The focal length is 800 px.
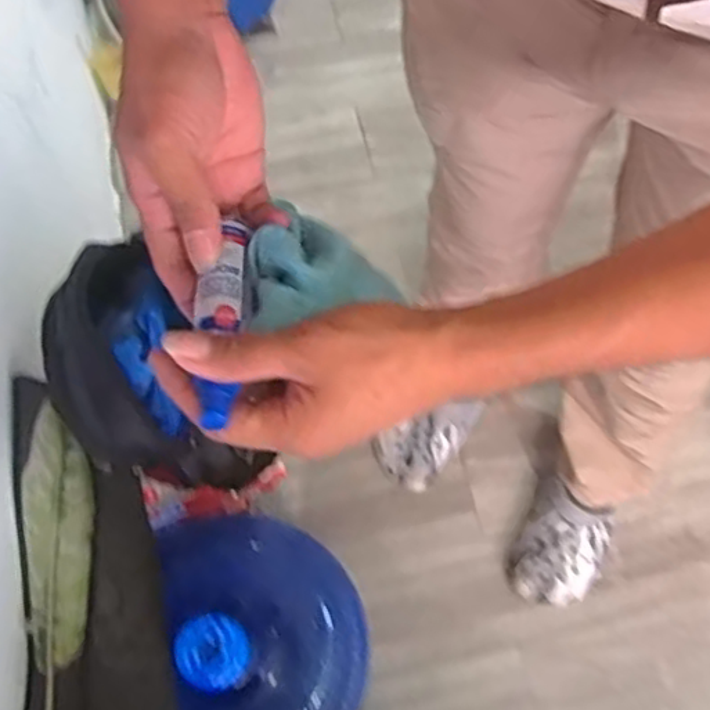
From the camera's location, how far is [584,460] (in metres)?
0.967

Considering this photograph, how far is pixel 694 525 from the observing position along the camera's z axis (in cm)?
109.6

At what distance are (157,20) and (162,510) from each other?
1.805 feet

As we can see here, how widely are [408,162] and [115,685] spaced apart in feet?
3.068

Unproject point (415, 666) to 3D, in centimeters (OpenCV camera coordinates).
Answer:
(8.1, 41.1, 104.2)

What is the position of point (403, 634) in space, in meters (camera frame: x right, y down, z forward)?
(0.065, 0.374, 1.056)

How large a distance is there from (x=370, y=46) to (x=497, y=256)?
2.430 feet

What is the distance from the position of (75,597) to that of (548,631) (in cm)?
65.7

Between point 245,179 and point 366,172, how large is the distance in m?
0.894

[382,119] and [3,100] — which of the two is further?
[382,119]

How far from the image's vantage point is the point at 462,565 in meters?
1.090

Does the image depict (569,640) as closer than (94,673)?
No

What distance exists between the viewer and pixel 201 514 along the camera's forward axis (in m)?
0.846

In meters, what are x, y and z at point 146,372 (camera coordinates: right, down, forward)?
(-0.161, 0.014, 0.618)

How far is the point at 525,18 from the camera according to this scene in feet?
1.643

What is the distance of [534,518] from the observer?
1.099m

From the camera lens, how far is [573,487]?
1037 mm

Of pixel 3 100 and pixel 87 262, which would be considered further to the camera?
pixel 3 100

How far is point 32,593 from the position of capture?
2.184 feet

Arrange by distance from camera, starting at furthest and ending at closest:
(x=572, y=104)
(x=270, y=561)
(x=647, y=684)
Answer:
(x=647, y=684) > (x=270, y=561) > (x=572, y=104)

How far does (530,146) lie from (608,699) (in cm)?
74.2

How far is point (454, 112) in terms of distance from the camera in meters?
0.624

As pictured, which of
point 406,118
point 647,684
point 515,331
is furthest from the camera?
point 406,118
